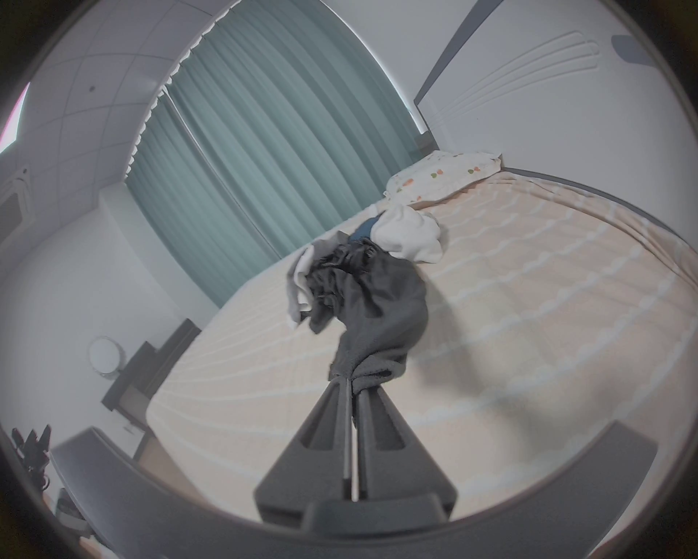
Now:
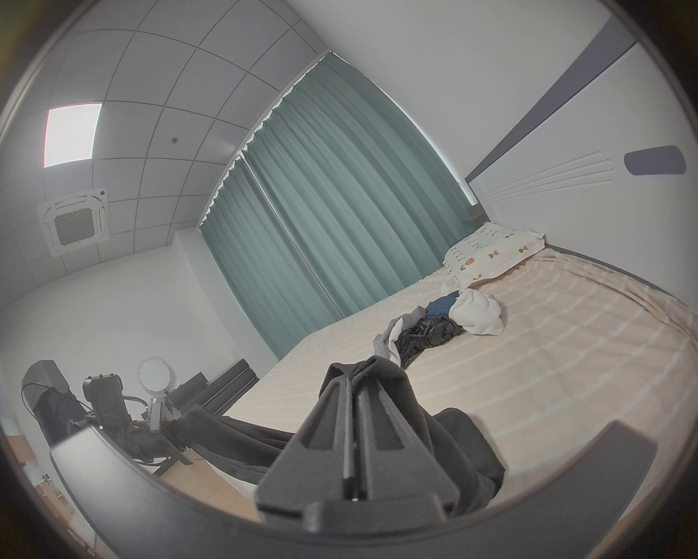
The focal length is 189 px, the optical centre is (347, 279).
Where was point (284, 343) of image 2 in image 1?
[225, 294]
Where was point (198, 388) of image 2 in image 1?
[147, 358]
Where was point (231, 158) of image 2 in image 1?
[153, 94]
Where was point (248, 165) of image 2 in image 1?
[172, 100]
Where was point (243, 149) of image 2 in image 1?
[167, 82]
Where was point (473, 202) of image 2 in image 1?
[423, 130]
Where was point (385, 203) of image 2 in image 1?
[322, 129]
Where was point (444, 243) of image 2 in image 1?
[388, 175]
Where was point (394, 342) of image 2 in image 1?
[304, 275]
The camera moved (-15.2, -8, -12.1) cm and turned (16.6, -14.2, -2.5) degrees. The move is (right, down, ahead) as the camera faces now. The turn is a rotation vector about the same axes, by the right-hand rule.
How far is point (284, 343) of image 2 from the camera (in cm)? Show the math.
Same point in image 1: (225, 294)
Lens distortion: too large to triangulate
Depth ≈ 277.0 cm
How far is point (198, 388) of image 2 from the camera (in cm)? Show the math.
Same point in image 1: (147, 358)
Lens distortion: too large to triangulate
Depth ≈ 186.8 cm
